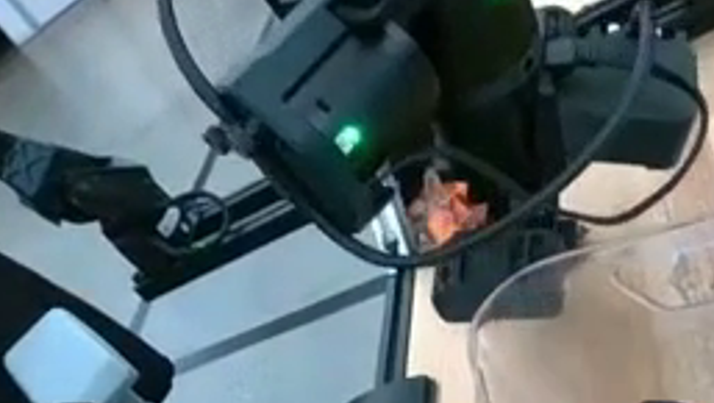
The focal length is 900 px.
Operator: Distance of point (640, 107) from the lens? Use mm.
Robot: I'd say 388 millimeters.
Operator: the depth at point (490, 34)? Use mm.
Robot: About 365 millimeters from the camera.
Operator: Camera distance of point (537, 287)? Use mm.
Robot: I'd estimate 382 millimeters.
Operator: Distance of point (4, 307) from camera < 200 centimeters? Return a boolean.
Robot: true
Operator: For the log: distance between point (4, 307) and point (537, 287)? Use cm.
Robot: Looks like 81.7 centimeters.
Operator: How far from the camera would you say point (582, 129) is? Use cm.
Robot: 39.7 centimeters.
